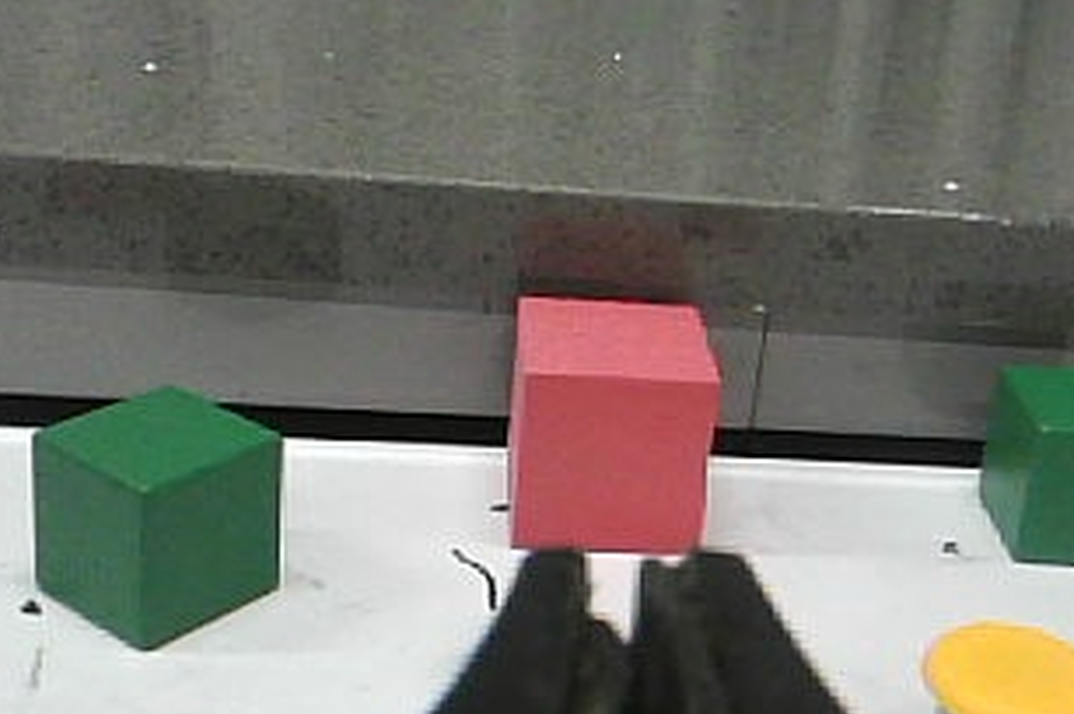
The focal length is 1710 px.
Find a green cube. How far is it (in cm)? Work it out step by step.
Pixel: (155, 484)
Edge pixels: (157, 390), (157, 645)
Span in pixels = 645 - 390 = 255 px
Real span ≈ 7.3 cm
Depth = focal length × real span / span in pixels = 1710 × 7.3 / 255 = 49.0 cm
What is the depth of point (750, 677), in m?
0.098
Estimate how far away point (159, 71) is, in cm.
64.2
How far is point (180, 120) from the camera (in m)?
0.589
